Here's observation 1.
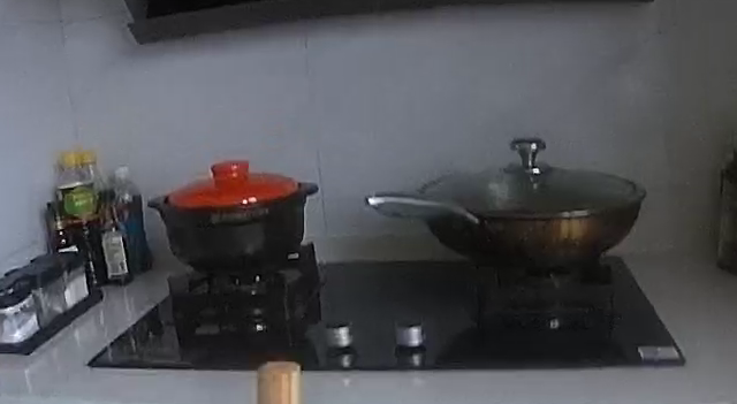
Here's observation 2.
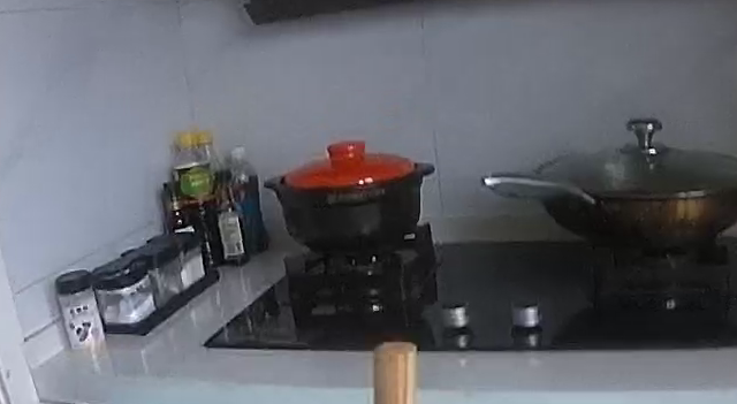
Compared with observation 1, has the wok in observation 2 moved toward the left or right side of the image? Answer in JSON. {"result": "right"}
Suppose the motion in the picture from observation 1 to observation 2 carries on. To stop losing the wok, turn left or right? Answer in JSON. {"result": "right"}
